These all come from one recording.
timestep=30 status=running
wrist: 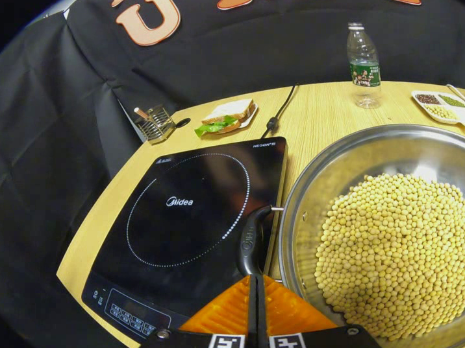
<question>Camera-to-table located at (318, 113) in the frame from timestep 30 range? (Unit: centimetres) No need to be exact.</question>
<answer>40</answer>
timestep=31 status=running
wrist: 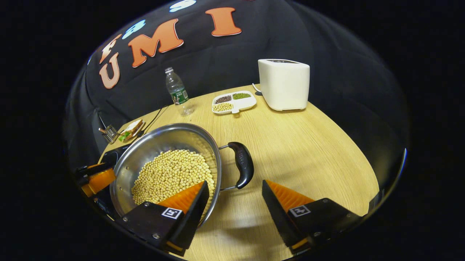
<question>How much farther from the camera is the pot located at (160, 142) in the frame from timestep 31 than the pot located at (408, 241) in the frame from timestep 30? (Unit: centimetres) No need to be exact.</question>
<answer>10</answer>
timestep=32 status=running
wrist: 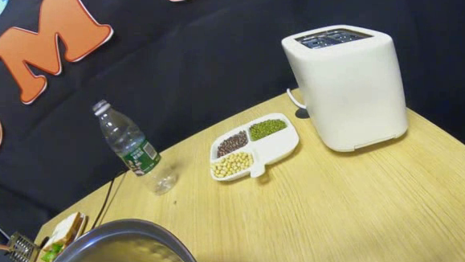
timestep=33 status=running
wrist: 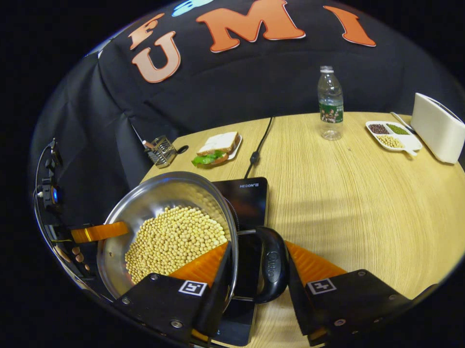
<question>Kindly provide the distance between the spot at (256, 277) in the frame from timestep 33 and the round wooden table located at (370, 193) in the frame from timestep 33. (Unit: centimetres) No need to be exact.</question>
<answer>25</answer>
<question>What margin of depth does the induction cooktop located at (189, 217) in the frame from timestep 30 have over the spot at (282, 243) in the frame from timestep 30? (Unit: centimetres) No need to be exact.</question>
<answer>8</answer>
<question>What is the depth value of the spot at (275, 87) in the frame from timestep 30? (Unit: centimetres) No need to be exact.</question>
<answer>66</answer>
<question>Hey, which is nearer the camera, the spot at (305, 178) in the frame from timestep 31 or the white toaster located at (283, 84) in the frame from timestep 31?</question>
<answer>spot at (305, 178) in the frame from timestep 31</answer>
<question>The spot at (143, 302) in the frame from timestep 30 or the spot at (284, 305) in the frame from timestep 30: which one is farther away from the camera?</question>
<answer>spot at (143, 302) in the frame from timestep 30</answer>
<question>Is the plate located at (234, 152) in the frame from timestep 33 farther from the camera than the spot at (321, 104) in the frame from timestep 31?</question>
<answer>no</answer>
